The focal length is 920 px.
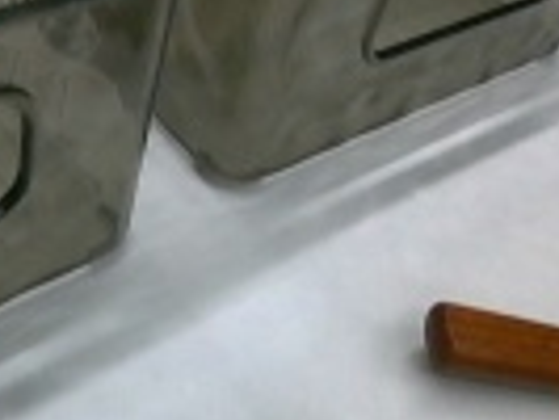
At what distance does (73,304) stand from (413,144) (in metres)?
0.11

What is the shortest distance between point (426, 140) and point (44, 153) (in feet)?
0.44

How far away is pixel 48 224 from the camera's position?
0.18 m

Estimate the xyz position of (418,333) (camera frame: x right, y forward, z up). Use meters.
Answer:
(0.033, 0.219, -0.030)

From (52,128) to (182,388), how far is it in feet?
0.20

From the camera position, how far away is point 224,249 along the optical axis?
22.1 cm

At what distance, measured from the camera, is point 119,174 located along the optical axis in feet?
0.62

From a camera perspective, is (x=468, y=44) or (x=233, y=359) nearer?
(x=233, y=359)

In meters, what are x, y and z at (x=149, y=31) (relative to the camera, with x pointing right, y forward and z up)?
(-0.023, 0.166, 0.031)

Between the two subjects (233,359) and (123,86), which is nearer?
(123,86)

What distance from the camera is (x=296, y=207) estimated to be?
0.24 m

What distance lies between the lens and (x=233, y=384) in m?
0.20

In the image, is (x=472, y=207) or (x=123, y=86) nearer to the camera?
(x=123, y=86)

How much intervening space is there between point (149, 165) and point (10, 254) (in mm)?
61

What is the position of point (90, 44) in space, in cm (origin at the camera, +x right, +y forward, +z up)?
(-3.2, 15.6, 2.8)

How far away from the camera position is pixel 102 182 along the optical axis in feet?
0.61

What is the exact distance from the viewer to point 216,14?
20.8 centimetres

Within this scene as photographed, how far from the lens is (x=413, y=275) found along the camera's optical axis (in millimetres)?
232

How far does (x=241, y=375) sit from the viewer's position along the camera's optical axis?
0.20 metres

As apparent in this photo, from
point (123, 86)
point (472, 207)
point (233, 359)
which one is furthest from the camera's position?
point (472, 207)

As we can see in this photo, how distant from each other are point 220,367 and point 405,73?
99mm

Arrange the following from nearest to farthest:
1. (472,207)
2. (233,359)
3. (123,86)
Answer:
1. (123,86)
2. (233,359)
3. (472,207)
